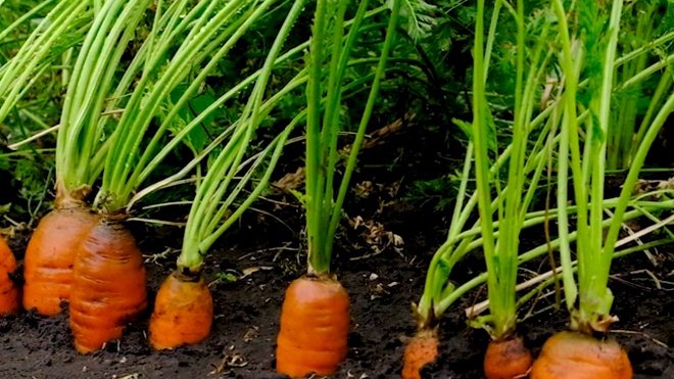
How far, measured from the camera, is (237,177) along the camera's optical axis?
100 inches

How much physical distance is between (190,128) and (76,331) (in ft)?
1.45

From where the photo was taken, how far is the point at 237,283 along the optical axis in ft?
7.36

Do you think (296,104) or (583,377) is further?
(296,104)

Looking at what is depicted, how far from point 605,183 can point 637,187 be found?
0.24 ft

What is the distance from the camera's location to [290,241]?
7.90ft

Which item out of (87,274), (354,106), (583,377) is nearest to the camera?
(583,377)

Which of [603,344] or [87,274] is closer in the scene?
[603,344]

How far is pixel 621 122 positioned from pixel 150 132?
1122mm

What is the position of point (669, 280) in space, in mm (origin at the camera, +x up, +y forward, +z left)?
(-165, 2063, -605)

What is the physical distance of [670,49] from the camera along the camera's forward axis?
225 centimetres

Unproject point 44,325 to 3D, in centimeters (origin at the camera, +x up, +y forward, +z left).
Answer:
(-27, 213, 58)

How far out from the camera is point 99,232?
2.04m

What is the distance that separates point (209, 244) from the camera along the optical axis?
1.97 meters

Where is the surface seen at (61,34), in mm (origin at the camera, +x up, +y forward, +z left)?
(320, 2209, 567)

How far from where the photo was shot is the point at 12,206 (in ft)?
9.04

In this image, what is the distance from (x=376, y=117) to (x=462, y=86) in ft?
1.14

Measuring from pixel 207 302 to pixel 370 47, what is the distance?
612 millimetres

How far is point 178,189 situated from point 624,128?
39.9 inches

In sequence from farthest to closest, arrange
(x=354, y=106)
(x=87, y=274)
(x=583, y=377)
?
(x=354, y=106)
(x=87, y=274)
(x=583, y=377)

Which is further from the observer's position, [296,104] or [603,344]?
[296,104]

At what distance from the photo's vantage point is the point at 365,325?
2027 millimetres

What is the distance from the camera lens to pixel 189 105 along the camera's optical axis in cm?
229
